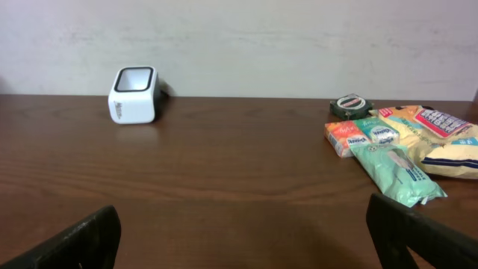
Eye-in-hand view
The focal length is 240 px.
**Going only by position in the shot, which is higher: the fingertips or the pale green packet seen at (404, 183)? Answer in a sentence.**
In the shot, the pale green packet seen at (404, 183) appears higher than the fingertips.

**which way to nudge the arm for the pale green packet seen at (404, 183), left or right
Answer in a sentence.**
I'm going with right.

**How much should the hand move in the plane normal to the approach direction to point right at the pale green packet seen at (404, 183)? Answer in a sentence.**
Move the gripper 20.9 cm to the right and 11.1 cm down.

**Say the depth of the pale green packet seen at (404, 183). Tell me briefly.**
Estimated at 30.2 cm.

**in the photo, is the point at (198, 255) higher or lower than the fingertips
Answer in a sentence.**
The point at (198, 255) is lower in the photo.

